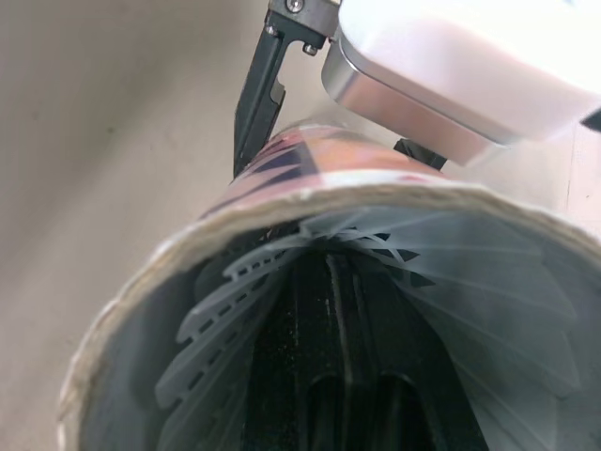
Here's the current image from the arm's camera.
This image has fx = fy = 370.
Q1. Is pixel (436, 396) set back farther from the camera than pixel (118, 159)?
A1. nope

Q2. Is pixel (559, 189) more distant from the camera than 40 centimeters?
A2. nope

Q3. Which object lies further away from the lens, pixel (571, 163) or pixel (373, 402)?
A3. pixel (571, 163)

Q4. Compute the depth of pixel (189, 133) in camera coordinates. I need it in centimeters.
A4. 18.1

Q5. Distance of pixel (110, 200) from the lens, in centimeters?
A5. 16.5

